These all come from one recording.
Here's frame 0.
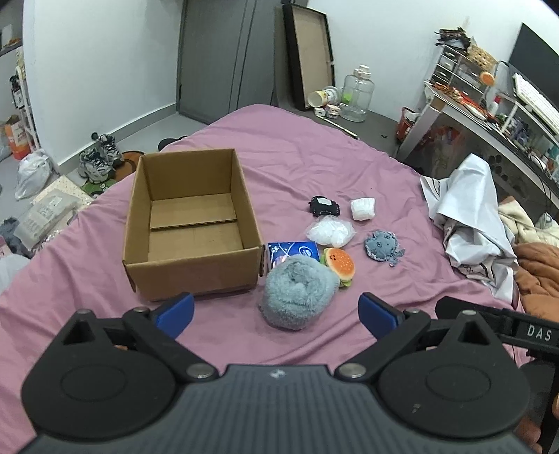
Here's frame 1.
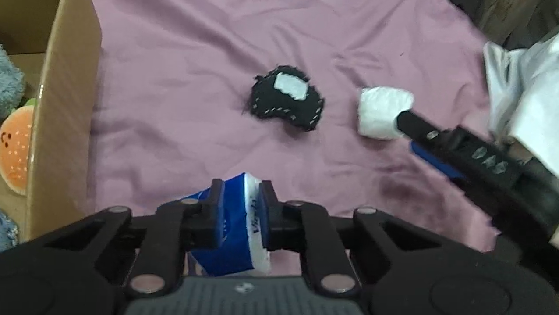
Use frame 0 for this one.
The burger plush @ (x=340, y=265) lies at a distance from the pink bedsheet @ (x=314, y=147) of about 36.0 cm.
